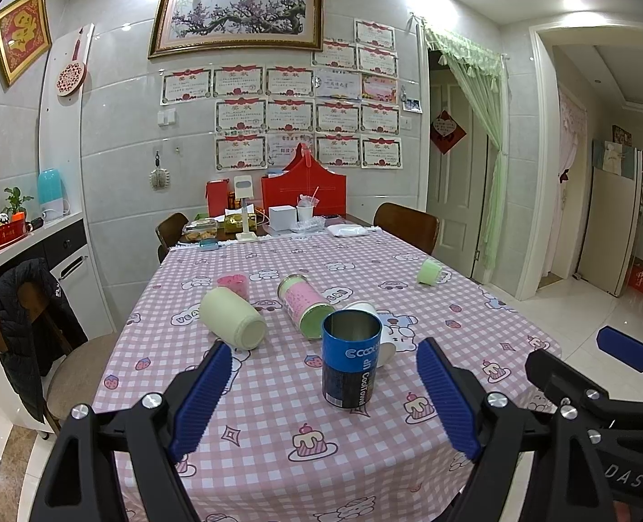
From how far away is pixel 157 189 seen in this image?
50.25 inches

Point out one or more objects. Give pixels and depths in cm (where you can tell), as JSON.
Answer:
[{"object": "pink checked tablecloth", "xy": [275, 419], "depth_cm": 29.5}, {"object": "pink-green can", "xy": [304, 306], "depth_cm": 43.6}, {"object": "pink cup", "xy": [234, 283], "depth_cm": 50.0}, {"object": "black jacket", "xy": [26, 328]}, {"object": "light green cup", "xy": [429, 271], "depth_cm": 61.9}, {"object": "red bag", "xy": [304, 188]}]

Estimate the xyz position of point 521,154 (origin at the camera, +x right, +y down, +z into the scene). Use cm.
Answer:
(166.0, -89.9, 175.6)

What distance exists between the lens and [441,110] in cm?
218.1

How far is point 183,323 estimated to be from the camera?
482 millimetres

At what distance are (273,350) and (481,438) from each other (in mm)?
397

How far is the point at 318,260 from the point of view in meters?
0.803

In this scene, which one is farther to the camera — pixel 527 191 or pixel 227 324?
pixel 527 191

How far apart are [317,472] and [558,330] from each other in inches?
87.05

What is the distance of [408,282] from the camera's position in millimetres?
659

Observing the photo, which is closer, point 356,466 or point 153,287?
point 356,466

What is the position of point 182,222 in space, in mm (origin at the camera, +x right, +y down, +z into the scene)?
(-650, -185, 1186)

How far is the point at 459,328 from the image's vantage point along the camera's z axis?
18.50 inches

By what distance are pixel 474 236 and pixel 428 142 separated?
1105 mm

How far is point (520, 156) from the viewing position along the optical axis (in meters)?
1.774

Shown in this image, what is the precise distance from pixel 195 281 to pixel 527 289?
2518mm

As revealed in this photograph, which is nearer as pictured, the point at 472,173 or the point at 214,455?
the point at 214,455

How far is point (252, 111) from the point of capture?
1.300 m
